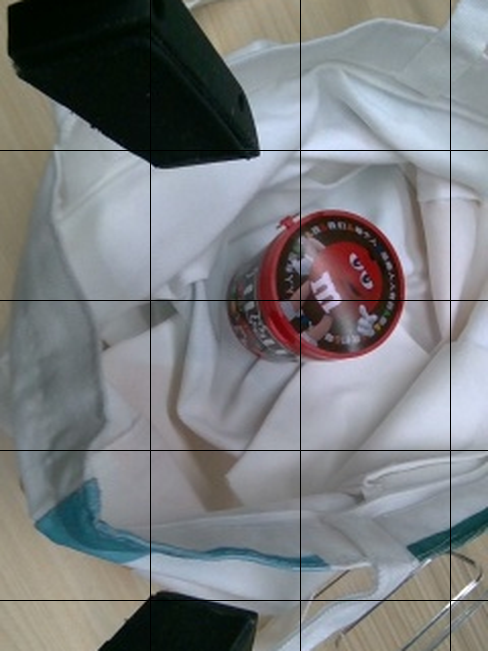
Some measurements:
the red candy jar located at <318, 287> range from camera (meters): 0.183
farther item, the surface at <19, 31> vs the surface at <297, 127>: surface at <297, 127>
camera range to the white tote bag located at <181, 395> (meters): 0.216
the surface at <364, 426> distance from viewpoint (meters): 0.264
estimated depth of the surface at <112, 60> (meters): 0.062
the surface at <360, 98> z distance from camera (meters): 0.224
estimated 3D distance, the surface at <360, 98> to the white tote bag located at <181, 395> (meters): 0.172
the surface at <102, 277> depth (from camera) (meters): 0.172
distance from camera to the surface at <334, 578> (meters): 0.260
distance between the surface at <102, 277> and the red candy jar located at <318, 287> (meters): 0.086
